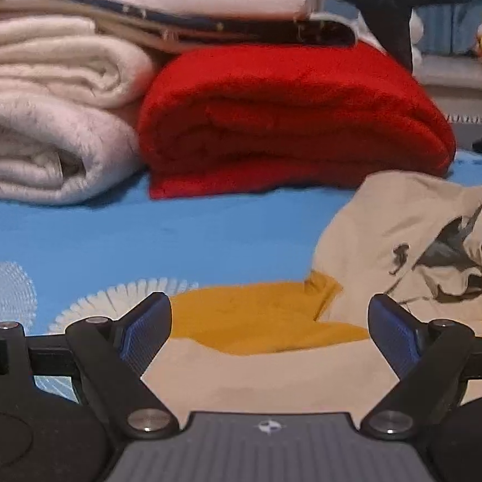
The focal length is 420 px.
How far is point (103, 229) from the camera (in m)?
0.600
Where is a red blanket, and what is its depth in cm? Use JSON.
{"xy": [252, 117], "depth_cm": 63.3}
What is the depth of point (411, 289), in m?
0.466
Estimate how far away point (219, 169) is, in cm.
70.0
